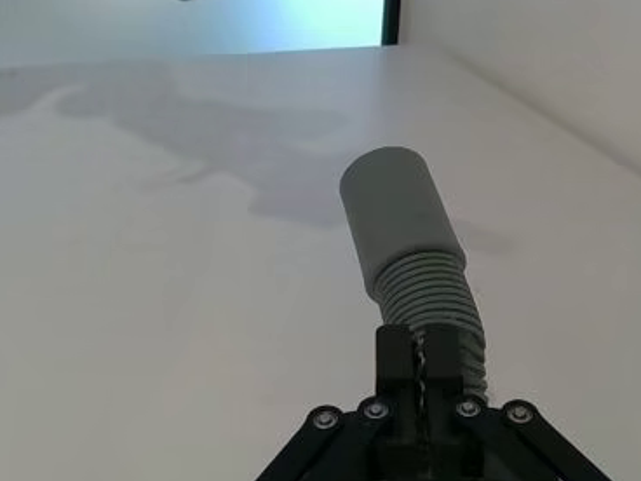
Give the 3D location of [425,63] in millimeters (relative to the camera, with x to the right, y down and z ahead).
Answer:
(124, -207, 796)

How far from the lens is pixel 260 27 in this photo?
1.016 metres

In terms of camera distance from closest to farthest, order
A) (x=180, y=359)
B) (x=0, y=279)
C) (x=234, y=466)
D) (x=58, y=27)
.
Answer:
(x=234, y=466) → (x=180, y=359) → (x=0, y=279) → (x=58, y=27)

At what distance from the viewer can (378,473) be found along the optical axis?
0.140m

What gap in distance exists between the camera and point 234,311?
1.210ft

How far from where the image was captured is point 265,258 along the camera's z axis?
413mm

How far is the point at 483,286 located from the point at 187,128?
32.4 centimetres

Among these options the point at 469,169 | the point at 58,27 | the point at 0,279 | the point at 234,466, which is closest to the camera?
the point at 234,466

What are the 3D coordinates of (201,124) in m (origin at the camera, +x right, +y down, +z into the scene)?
(-0.103, -0.101, 0.611)

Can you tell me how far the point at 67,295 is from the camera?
1.267 feet

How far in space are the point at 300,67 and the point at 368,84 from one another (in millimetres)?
90

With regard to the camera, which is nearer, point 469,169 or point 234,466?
point 234,466

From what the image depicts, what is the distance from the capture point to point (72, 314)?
14.61 inches

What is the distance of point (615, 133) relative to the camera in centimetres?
58.1

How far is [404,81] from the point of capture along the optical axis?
0.730 metres

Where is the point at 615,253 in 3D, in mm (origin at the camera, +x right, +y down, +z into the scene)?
(182, 8, 406)

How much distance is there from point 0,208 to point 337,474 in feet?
1.359

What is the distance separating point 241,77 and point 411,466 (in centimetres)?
63.7

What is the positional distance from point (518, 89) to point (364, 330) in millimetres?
489

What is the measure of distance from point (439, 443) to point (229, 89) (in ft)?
1.958

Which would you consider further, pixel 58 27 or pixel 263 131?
pixel 58 27

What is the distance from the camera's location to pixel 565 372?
1.037ft
